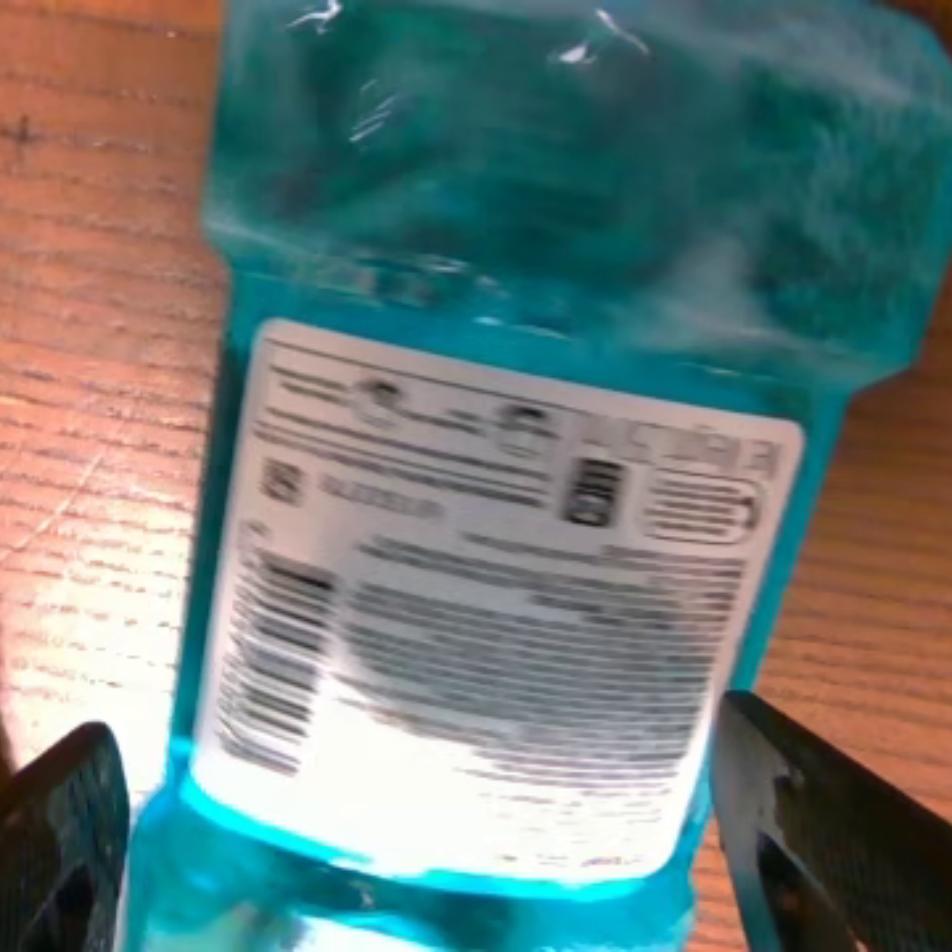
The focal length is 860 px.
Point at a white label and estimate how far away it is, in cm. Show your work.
Location: (493, 556)
Edge pixels: (220, 574), (726, 674)
Span in pixels = √((726 - 220)² + (674 - 574)²) = 516 px
True span ≈ 5.4 cm
Depth = focal length × true span / span in pixels = 860 × 5.4 / 516 = 9.0 cm
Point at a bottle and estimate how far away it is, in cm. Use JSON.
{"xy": [588, 212], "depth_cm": 7.7}
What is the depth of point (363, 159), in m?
0.08
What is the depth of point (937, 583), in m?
0.12
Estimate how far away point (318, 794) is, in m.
0.09
